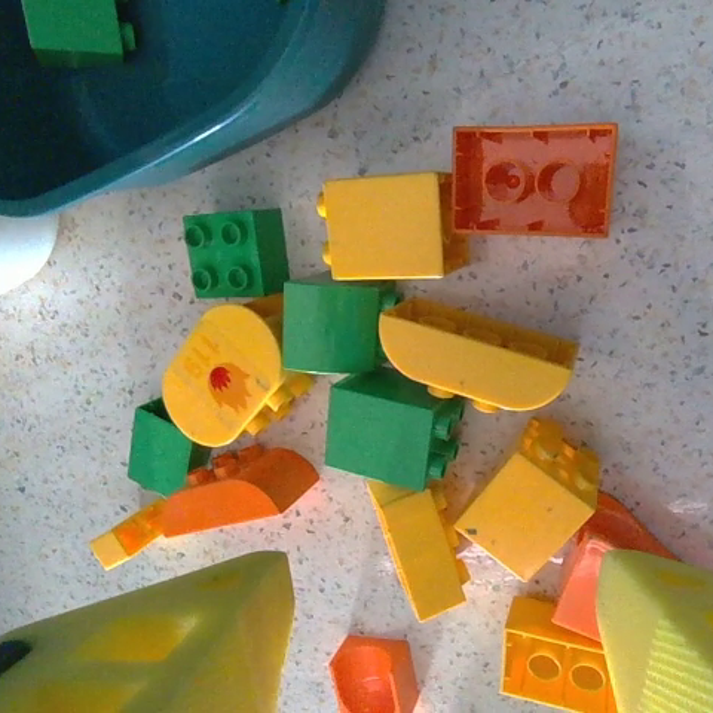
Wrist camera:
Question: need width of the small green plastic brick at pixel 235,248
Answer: My estimate is 3.6 cm.

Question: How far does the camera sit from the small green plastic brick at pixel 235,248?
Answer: About 21.3 cm from the camera.

